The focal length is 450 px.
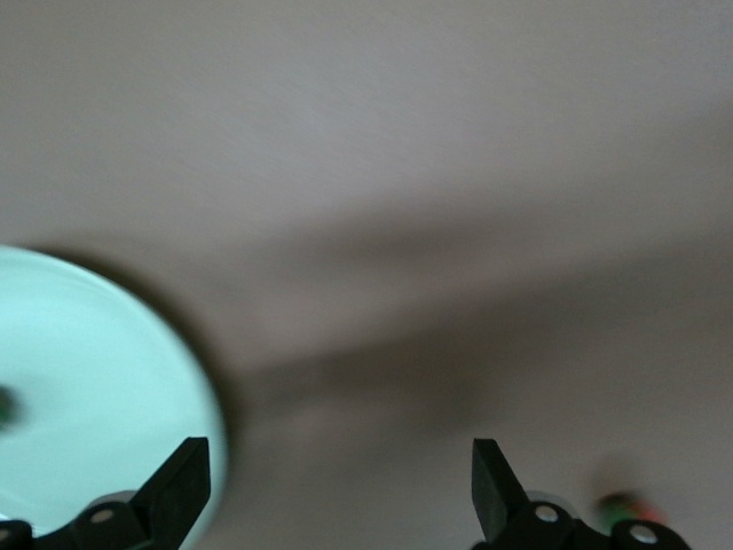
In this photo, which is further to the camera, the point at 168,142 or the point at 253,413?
the point at 253,413

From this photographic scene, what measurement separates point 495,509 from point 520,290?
0.138 metres

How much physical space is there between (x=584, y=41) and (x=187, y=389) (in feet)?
0.860

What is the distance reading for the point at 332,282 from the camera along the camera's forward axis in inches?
9.31

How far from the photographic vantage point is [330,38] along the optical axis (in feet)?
0.691

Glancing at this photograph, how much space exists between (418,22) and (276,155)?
0.093m

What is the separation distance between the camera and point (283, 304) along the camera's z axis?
0.239 meters

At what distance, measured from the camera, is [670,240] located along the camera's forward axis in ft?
0.758

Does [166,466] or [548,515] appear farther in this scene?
[166,466]

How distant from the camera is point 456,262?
0.234 metres

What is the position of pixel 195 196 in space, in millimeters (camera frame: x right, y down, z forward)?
(-90, -43, 227)

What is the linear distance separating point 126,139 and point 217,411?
0.153m

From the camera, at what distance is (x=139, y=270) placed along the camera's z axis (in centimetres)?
23.5

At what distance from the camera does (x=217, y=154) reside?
222 millimetres

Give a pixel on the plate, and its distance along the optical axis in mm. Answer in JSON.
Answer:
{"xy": [92, 378], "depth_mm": 243}

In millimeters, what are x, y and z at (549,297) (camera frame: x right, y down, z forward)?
(96, 9, 238)

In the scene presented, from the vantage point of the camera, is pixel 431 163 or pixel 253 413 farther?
pixel 253 413

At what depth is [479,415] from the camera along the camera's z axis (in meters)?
0.253
